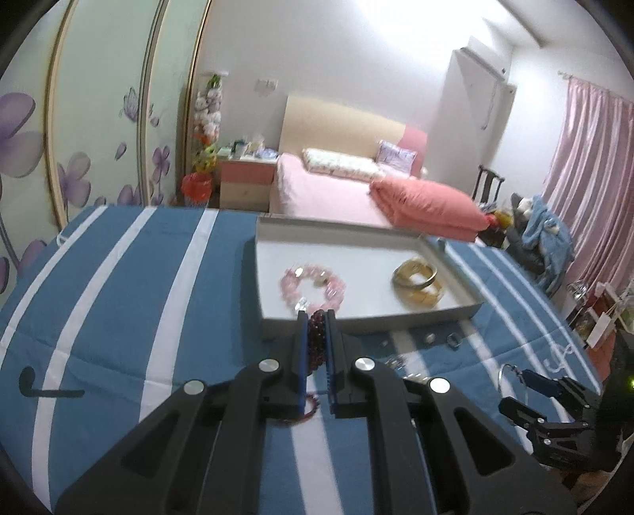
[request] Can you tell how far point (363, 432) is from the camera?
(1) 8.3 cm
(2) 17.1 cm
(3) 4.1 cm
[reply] (2)
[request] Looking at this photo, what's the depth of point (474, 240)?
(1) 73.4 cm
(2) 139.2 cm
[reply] (2)
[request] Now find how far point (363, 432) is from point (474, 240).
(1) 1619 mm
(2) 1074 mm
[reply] (1)
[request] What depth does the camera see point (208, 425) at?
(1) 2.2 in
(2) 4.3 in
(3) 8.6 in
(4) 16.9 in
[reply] (1)
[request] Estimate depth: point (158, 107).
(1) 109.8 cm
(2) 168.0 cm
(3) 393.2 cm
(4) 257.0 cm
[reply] (1)
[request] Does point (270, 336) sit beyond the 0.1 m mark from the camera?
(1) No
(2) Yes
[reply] (2)
